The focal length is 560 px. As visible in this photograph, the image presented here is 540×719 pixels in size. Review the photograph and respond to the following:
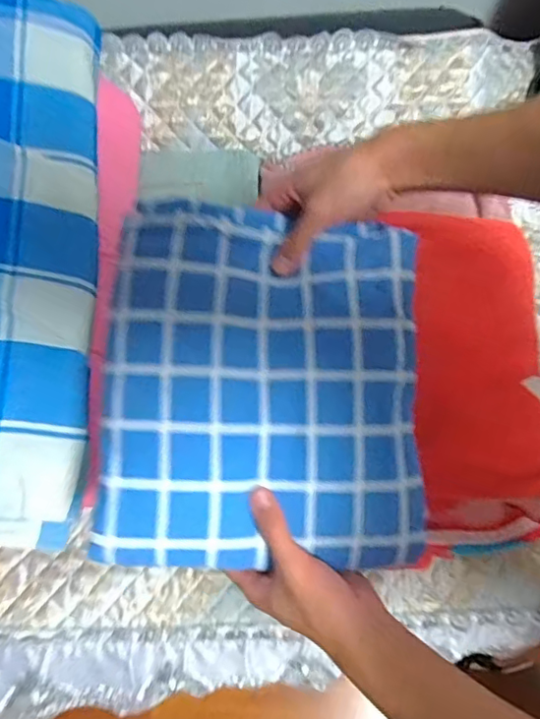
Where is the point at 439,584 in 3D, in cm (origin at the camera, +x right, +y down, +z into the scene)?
(20.6, 27.4, 68.5)

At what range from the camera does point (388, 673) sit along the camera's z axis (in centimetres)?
35.1

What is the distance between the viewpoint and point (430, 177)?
409 mm

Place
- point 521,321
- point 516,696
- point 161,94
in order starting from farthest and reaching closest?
point 516,696, point 161,94, point 521,321

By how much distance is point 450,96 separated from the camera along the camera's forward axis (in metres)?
0.800

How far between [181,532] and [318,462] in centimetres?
10.8

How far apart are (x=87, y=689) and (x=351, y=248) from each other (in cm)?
60.5

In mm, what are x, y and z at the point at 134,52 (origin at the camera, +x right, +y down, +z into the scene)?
(-187, -423, 771)

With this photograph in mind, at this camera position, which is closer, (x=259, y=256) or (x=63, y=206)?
(x=259, y=256)

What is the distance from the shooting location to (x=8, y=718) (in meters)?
0.683

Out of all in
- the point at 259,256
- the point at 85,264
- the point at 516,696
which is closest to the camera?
the point at 259,256

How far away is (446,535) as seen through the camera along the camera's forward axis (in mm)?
586

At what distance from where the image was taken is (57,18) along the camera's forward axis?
0.615m

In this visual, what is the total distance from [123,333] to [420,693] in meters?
0.306

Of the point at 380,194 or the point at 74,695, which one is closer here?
the point at 380,194

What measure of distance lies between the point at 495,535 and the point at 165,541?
37.9cm

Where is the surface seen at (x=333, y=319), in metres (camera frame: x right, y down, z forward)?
(0.048, -0.030, 0.423)

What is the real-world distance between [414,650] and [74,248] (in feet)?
1.548

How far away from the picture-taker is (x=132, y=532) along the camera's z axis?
1.265ft

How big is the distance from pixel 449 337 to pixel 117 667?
21.36 inches

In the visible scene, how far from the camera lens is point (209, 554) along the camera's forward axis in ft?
1.294

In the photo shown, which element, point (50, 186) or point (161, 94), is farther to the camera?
point (161, 94)

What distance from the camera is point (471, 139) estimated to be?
380 millimetres
